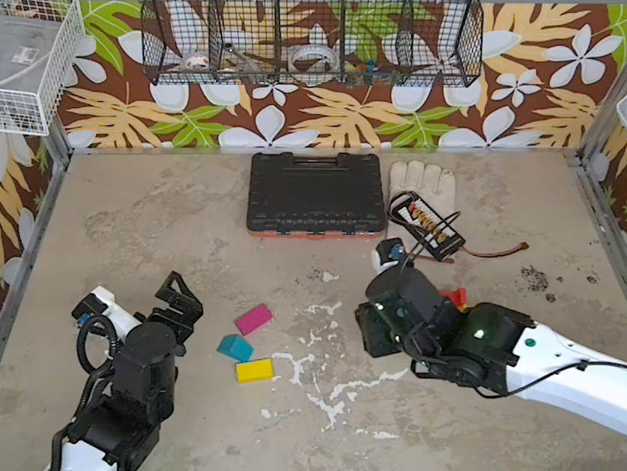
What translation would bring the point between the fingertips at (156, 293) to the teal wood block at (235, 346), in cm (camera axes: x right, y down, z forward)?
10.9, 10.3, 8.8
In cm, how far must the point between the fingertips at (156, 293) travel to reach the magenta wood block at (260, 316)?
21.4
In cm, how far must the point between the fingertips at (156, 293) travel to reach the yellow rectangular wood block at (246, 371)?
20.6
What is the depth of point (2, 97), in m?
0.775
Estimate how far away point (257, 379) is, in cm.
91.4
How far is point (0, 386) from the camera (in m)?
0.902
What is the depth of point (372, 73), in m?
0.971
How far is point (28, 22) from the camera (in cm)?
95.3
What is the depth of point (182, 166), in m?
1.211
